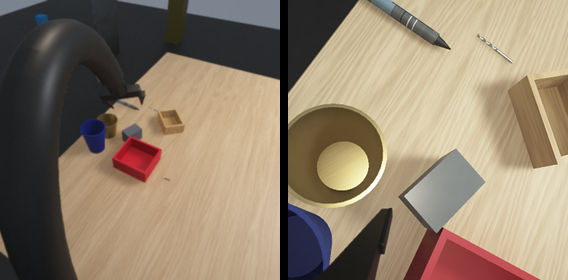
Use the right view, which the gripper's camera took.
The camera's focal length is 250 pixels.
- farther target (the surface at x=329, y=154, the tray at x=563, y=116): The tray at x=563, y=116.
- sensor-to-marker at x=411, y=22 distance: 0.313m.
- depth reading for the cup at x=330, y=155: 0.266m.
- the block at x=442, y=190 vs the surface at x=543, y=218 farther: The surface at x=543, y=218.
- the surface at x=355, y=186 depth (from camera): 0.265m.
